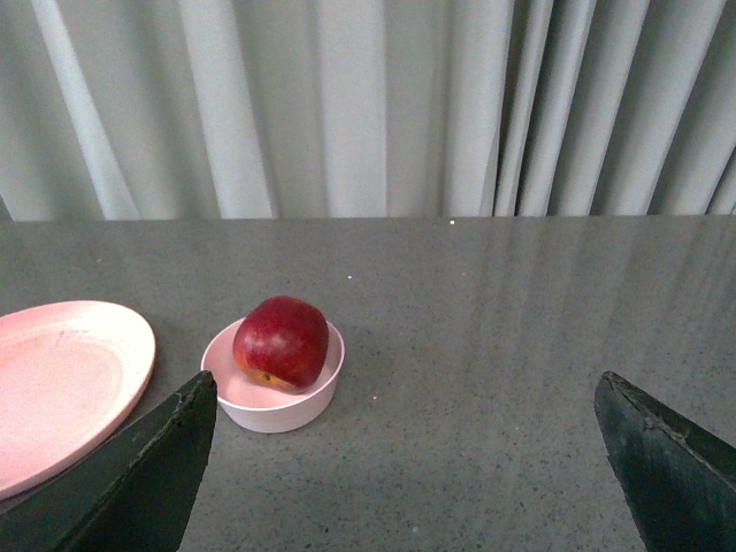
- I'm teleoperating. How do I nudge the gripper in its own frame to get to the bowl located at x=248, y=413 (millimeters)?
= 99 left, 192 down and 175 forward
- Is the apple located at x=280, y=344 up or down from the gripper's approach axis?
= down
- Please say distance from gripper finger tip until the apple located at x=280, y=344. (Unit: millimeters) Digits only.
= 278
